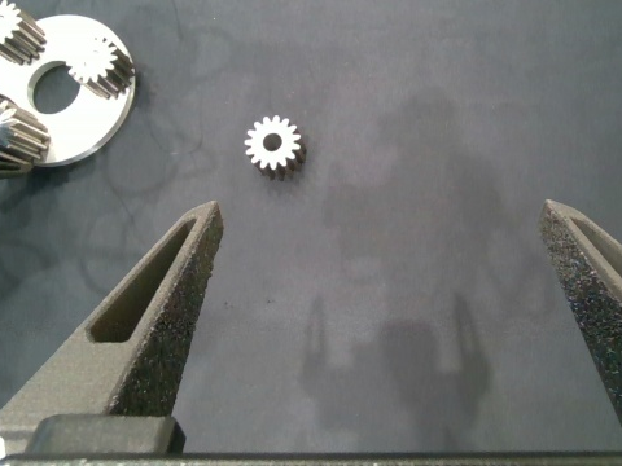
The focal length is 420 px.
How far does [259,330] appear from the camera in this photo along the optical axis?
0.31m

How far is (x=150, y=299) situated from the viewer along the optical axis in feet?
0.32

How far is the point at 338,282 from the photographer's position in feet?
1.02

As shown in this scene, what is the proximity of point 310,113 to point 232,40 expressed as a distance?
98 mm

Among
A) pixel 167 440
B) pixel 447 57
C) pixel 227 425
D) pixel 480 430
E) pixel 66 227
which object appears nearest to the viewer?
pixel 167 440

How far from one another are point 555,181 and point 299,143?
7.55 inches

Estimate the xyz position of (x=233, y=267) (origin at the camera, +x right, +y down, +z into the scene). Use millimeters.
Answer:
(-58, 26, 327)

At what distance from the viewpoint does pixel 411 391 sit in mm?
289

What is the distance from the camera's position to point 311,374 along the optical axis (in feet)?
0.99

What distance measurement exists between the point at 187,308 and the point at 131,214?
0.28 meters

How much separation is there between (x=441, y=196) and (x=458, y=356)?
117 millimetres

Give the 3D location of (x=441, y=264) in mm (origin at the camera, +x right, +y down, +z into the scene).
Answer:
(95, 23, 301)

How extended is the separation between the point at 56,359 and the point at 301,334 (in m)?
0.24

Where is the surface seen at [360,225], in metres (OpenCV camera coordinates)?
(0.038, -0.005, 0.316)

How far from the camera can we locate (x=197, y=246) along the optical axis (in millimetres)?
108

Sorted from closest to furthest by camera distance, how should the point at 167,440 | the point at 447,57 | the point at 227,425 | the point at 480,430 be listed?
the point at 167,440
the point at 480,430
the point at 227,425
the point at 447,57

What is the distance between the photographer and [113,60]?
33.8 cm

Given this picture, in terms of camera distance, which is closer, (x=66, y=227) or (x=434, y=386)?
(x=434, y=386)

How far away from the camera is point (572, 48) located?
0.32 metres

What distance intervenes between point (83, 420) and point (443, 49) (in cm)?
34.9

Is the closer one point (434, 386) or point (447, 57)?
point (434, 386)

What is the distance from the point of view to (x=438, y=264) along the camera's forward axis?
301mm

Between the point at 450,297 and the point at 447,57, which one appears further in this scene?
the point at 447,57
